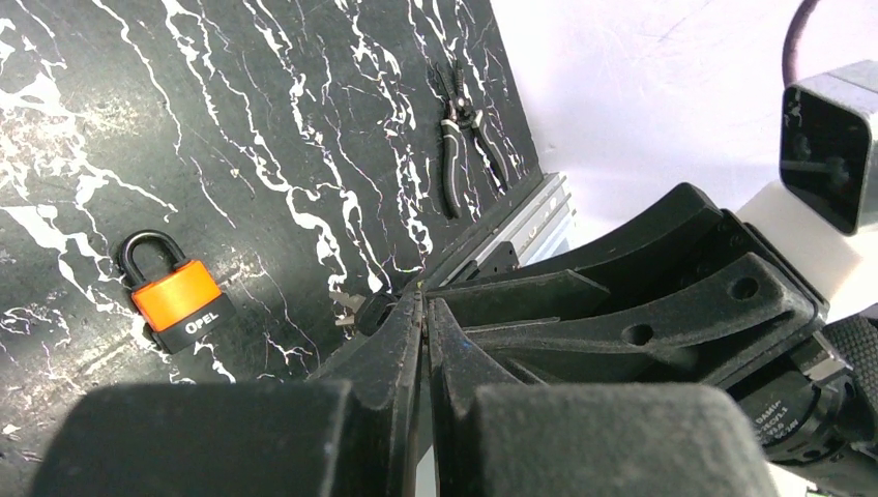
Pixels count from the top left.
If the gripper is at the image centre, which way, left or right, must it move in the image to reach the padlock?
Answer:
left
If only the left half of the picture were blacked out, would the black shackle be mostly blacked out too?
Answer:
yes
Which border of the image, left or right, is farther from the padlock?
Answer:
right
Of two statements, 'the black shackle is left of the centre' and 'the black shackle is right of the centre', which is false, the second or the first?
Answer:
the second
